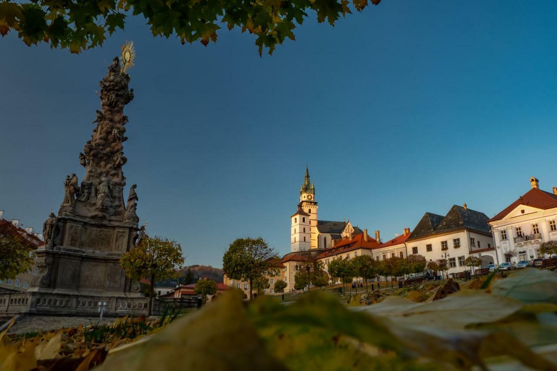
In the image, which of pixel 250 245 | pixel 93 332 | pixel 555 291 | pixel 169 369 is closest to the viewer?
pixel 169 369

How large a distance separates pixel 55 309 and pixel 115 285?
3191 millimetres

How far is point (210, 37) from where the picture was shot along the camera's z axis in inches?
242

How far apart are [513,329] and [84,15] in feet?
19.6

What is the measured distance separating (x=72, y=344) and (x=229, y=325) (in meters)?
2.12

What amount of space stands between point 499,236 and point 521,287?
65.8 metres

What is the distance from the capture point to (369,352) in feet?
1.58

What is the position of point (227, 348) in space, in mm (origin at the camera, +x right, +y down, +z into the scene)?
(-45, 145, 314)

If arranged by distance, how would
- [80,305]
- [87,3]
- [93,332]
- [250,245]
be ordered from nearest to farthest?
1. [93,332]
2. [87,3]
3. [80,305]
4. [250,245]

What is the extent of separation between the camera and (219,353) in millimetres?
308

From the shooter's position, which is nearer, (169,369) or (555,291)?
(169,369)

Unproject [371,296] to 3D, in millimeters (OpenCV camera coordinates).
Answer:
(681, 813, 2574)

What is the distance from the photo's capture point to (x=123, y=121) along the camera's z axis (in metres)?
24.1

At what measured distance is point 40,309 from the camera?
17.1m

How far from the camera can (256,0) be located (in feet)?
17.6

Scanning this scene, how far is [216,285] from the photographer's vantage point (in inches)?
2707

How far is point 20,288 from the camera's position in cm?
6088

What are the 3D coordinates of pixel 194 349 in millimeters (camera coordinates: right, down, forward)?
(-73, 143, 306)

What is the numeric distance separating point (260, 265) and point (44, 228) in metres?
27.3

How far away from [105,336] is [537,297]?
269cm

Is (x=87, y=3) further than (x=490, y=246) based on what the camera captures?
No

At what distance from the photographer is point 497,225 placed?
5644 cm

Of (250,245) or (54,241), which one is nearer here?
(54,241)
